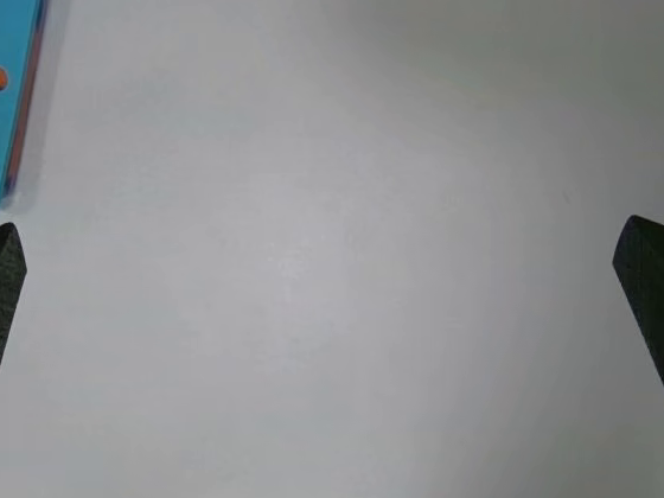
> depth from camera for the spot at (232, 336)
Answer in centimeters. Digits only.
31.8
> depth from camera for the spot at (329, 138)
Answer in centimeters. Digits only.
29.6
> depth from camera for the spot at (100, 329)
Answer in centimeters. Digits only.
32.4
> depth from camera for the spot at (40, 44)
Answer in centimeters. Digits only.
29.9
> depth from camera for the spot at (280, 473)
Answer in centimeters. Digits only.
33.0
> depth from camera for the spot at (159, 397)
Answer in centimeters. Digits only.
32.8
